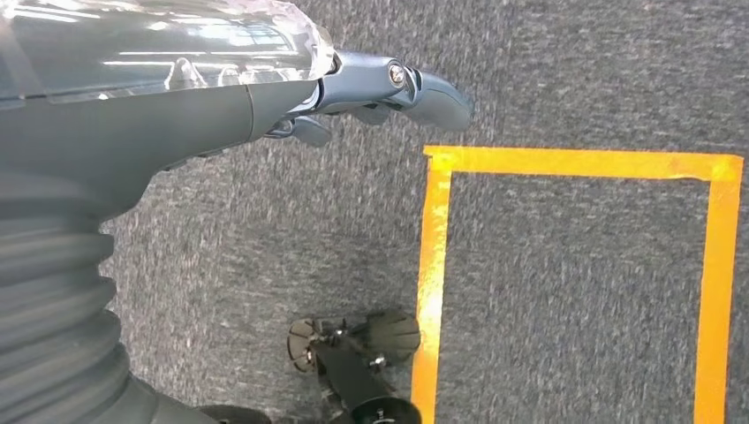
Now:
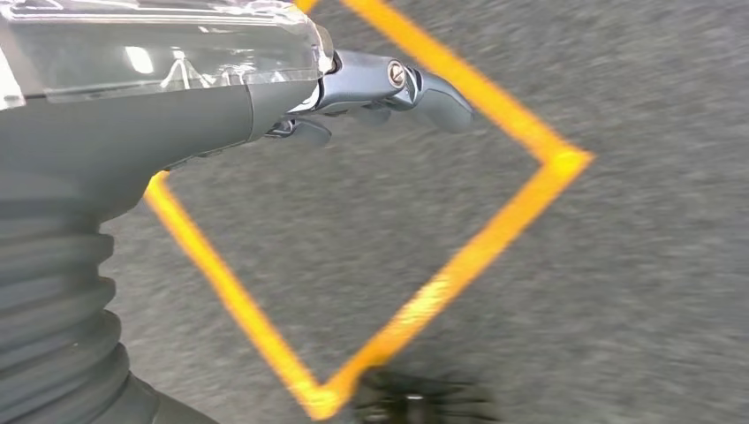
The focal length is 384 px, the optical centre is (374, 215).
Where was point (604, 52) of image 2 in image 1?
out of view
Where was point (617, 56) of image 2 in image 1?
out of view
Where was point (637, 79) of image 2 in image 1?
out of view
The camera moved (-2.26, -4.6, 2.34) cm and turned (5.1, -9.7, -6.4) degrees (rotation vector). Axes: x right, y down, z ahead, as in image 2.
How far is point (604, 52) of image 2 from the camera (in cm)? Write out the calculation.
Same point in image 1: out of view, so can't triangulate
Estimated depth ≈ 30.8 cm
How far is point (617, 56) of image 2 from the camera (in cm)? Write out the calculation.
Same point in image 1: out of view, so can't triangulate
Estimated depth ≈ 30.5 cm
